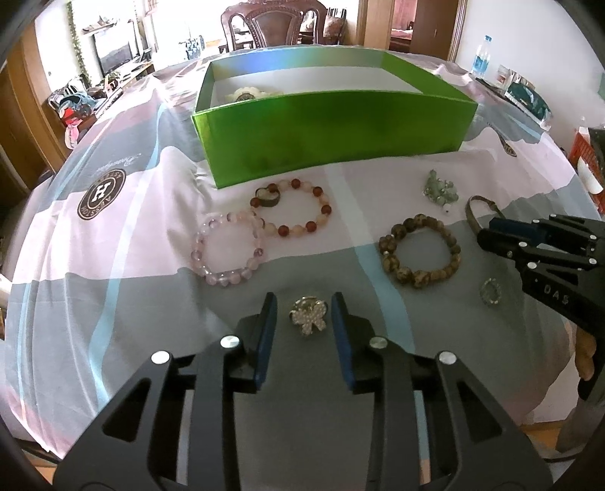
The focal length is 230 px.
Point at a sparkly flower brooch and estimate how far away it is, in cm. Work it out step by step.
Position in the image: (308, 314)
Opposite edges: (308, 296), (308, 335)
Span in the image = 335 - 296 = 39 px
True span ≈ 2.3 cm
Depth = focal length * true span / span in the image = 230 * 2.3 / 39 = 13.6 cm
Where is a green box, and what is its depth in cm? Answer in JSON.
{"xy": [333, 128], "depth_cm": 16.8}
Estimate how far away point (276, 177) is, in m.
0.19
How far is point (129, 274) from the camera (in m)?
0.14
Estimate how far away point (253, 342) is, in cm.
7.9
